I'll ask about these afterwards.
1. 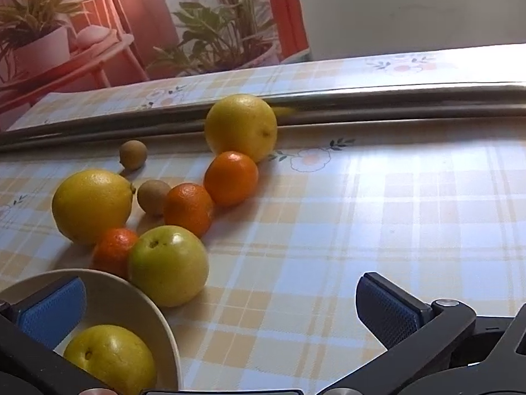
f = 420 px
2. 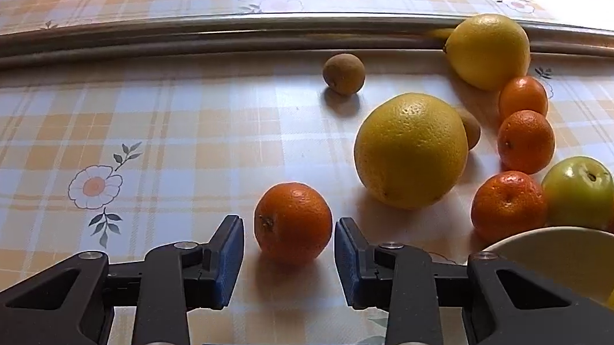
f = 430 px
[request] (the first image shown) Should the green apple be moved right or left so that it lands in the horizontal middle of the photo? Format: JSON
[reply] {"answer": "right"}
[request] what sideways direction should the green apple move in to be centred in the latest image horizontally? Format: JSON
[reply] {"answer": "left"}
